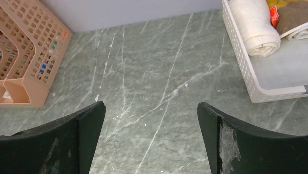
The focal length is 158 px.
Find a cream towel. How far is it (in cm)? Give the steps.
Location: (258, 32)
Endpoints: (239, 31), (269, 19)
Apparent span = sqrt((269 - 239)^2 + (31 - 19)^2) = 32 px
Actual span: about 6.7 cm
Distance = focal length * actual span / apparent span = 158 * 6.7 / 32 = 33.1 cm
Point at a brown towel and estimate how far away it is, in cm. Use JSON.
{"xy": [290, 20], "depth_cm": 33.3}
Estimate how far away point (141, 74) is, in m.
0.453
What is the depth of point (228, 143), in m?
0.085
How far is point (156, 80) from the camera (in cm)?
42.9
